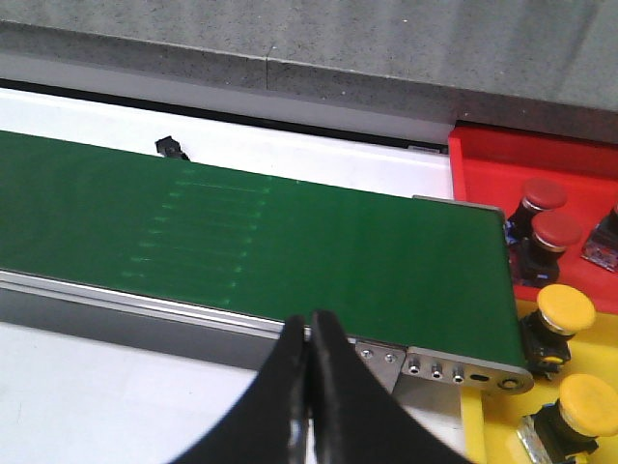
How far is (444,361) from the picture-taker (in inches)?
11.98

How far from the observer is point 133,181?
404 mm

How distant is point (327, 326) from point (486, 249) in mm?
302

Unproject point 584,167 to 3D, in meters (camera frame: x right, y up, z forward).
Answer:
(0.322, 0.061, 0.555)

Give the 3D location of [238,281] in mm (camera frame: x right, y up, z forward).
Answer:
(-48, -43, 337)

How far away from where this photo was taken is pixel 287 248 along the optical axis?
36.2cm

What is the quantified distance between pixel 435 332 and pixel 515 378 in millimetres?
55

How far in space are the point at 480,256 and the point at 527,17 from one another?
45.8cm

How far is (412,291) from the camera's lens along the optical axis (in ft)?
1.119

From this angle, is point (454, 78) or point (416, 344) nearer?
point (416, 344)

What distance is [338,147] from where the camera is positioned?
579mm

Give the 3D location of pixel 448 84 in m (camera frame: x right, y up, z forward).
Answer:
(0.152, 0.145, 0.511)

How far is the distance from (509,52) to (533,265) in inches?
11.75

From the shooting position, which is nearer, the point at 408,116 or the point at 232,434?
the point at 232,434

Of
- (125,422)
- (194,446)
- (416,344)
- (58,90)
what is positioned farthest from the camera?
(58,90)

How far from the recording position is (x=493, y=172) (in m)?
0.559

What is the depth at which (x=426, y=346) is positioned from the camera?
1.014 ft

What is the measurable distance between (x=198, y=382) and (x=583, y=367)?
0.303 m

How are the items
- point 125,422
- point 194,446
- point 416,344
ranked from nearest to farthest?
point 194,446, point 416,344, point 125,422

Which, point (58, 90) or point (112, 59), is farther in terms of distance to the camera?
point (58, 90)

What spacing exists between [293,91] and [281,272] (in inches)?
10.69

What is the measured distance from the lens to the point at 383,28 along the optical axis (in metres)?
0.604

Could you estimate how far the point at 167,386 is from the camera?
0.354 metres
